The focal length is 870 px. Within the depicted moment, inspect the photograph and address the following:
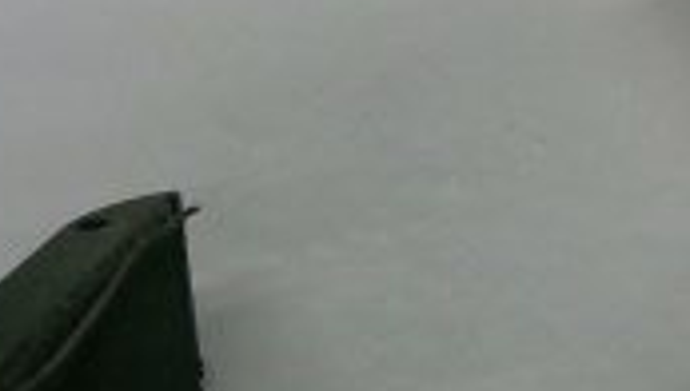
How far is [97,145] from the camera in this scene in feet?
0.394

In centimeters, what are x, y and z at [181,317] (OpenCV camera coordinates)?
(-1.5, 1.2, 8.8)

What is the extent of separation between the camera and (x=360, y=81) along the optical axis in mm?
121

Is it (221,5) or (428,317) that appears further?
(221,5)

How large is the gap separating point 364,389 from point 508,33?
54mm

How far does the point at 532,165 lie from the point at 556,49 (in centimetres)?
1.9

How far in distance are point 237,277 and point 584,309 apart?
0.139 ft

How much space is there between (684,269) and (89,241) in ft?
0.222

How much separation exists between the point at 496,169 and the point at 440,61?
0.019 m

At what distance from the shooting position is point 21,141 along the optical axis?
12.2 centimetres

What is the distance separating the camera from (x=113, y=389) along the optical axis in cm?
7.6

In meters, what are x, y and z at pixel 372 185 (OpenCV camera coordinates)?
(0.004, -0.001, 0.113)

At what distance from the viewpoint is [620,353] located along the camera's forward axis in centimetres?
9.9

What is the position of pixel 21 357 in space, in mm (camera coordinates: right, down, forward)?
(-22, 11, 65)

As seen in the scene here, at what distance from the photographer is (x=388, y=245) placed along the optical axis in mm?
109

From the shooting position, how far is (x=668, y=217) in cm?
10.6

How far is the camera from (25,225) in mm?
116

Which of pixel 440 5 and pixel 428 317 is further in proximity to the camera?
pixel 440 5

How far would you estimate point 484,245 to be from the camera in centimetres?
10.7

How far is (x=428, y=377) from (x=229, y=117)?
4.5 centimetres
